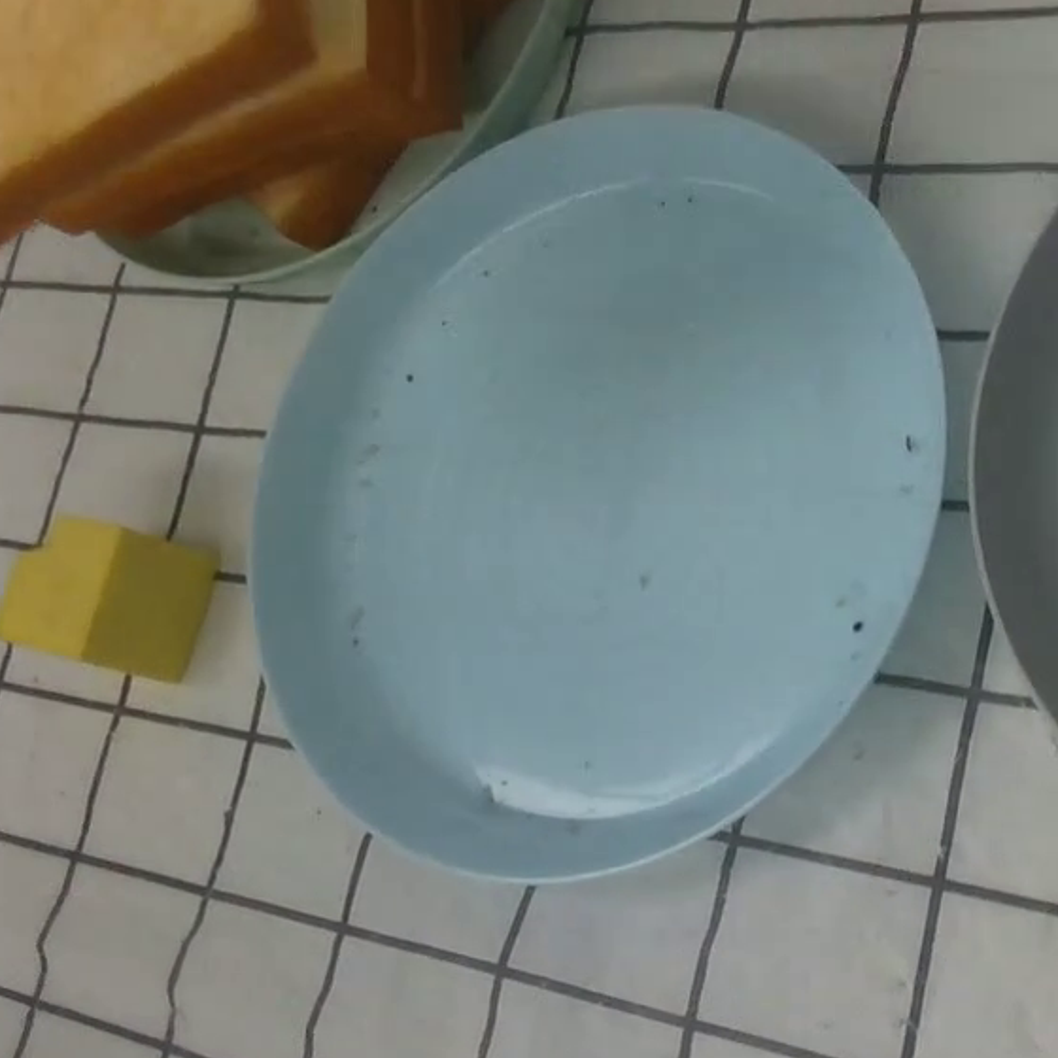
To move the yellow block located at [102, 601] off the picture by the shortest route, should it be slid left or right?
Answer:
left
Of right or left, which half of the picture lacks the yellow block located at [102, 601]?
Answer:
right
